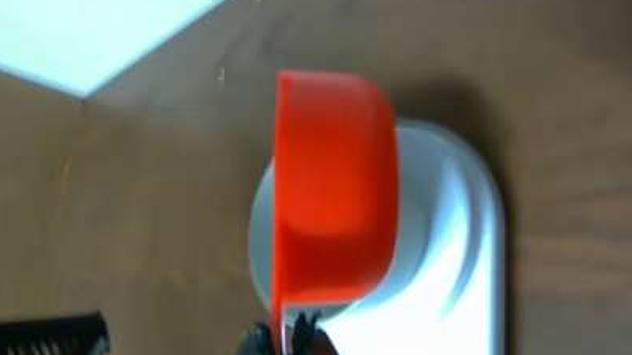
The range from the camera to the red scoop at [333, 204] is 0.091 meters.
The camera is separated from pixel [45, 312] by 0.865 meters.
The camera is separated from pixel [468, 325] by 0.285 meters.
Looking through the camera, pixel [339, 72] is about 0.448 meters away.
Of pixel [589, 99] and pixel [195, 268], the one nearer the lens is pixel [589, 99].
